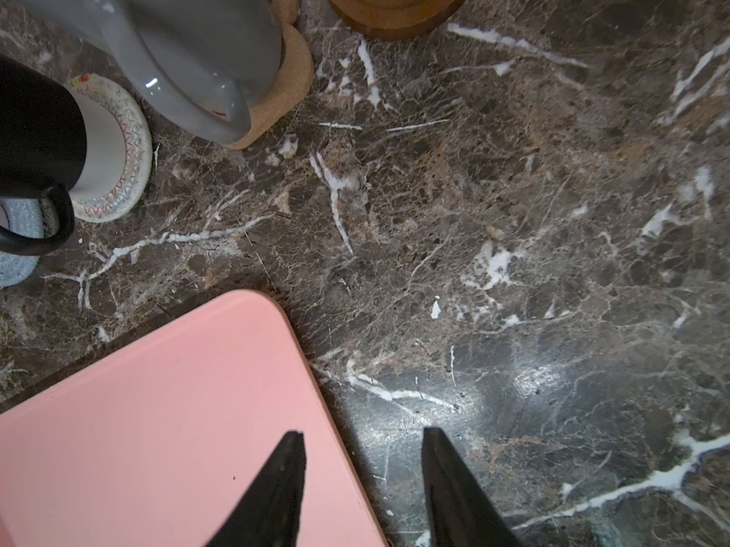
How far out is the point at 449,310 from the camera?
20.6cm

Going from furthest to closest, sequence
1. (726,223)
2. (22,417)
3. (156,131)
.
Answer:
(22,417), (156,131), (726,223)

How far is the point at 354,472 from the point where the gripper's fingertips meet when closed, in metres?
0.158

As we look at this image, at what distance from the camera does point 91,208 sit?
246 mm

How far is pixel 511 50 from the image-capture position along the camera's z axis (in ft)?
0.600

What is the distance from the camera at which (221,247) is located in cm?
23.5

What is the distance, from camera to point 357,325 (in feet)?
0.721

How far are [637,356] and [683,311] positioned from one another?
34 mm

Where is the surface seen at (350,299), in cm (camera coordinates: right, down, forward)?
(-1.0, 1.7, 21.9)

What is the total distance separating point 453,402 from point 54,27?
16.13 inches

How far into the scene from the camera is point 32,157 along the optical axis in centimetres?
17.7

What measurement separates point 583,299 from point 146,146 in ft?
1.045

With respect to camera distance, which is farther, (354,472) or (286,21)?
(354,472)

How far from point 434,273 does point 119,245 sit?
25.4 cm

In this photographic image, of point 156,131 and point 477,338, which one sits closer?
point 477,338

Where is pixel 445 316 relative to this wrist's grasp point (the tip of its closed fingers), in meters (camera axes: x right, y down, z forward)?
(0.056, -0.023, 0.112)

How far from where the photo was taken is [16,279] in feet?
0.891

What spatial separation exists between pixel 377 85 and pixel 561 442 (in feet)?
0.817

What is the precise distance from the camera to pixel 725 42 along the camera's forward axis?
0.163 m

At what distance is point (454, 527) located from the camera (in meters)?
0.066

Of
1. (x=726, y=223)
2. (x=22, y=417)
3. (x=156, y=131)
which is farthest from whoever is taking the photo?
(x=22, y=417)

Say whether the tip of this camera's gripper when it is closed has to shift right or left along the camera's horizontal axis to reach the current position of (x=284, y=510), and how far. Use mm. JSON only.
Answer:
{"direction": "left", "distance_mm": 18}

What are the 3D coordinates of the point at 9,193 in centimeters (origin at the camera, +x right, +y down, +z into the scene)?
(-21.4, -4.5, 18.5)

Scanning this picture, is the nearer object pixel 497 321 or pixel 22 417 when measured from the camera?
pixel 497 321

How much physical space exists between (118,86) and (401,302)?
25.8 centimetres

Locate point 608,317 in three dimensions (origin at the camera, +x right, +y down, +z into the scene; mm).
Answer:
(149, 25, 188)

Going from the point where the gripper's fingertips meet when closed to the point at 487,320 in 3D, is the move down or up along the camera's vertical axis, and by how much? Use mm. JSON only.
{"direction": "up", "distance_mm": 21}
